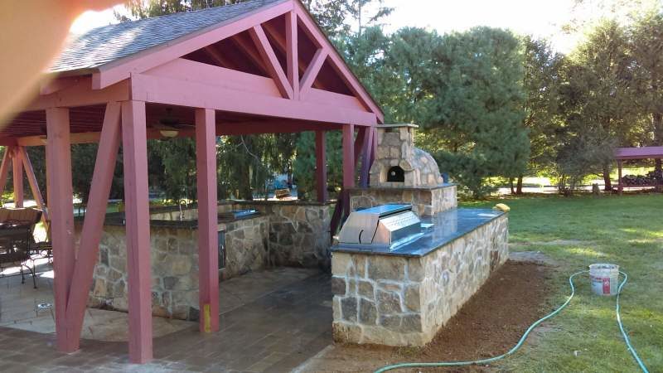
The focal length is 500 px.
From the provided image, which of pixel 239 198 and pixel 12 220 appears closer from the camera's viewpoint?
pixel 12 220

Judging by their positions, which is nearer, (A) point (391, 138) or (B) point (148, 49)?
(B) point (148, 49)

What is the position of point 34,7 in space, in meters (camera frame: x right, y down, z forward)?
(-5.61, -3.37, 9.37)

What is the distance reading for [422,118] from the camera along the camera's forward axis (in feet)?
58.6

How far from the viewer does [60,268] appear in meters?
4.85

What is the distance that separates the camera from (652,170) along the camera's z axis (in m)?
25.0

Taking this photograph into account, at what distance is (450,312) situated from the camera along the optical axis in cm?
552

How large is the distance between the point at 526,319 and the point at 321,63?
4364mm

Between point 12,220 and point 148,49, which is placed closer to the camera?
point 148,49

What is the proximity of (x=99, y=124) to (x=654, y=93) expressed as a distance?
71.5 feet

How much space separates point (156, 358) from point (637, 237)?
32.5 ft

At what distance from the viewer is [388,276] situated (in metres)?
4.75

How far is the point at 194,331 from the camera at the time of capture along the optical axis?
17.9 ft

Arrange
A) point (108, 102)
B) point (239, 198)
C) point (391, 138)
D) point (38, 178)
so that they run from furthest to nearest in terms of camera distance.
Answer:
point (38, 178) > point (239, 198) > point (391, 138) > point (108, 102)

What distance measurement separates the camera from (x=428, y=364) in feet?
14.1

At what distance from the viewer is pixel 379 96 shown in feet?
54.3

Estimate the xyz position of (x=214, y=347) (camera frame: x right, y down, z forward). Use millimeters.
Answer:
(-1157, 1590, 4891)

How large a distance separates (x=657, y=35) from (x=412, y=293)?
21858mm

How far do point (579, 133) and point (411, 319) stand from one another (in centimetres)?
1945

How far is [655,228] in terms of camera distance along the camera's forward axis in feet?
37.5

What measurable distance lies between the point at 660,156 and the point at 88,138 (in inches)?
804

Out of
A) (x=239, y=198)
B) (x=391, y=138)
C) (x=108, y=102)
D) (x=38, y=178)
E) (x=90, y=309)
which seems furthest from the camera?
(x=38, y=178)

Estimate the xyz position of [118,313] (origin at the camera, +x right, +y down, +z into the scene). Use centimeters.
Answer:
(-270, 161, 627)
